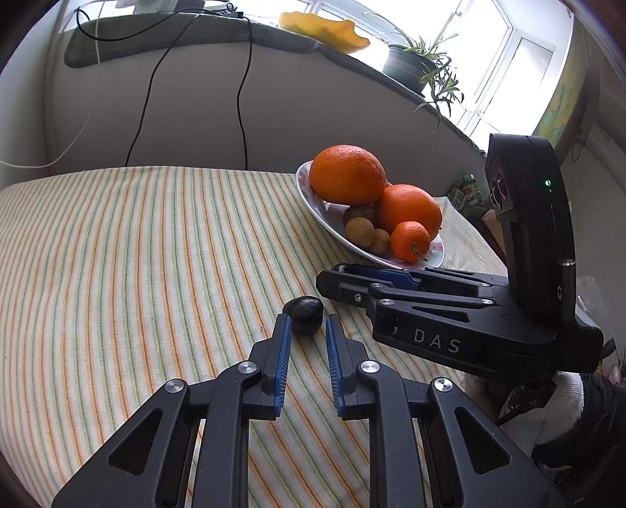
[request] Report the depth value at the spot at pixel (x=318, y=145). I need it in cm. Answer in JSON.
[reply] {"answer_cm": 45.9}
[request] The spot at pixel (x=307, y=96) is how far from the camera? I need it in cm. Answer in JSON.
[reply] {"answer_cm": 36.2}
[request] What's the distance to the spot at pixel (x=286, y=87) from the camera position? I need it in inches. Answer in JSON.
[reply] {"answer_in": 13.1}
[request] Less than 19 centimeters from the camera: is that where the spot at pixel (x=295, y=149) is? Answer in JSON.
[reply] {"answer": false}
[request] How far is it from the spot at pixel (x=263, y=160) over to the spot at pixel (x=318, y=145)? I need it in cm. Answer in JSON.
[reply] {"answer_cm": 11.7}
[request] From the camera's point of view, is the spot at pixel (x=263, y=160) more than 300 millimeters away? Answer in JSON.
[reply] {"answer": true}
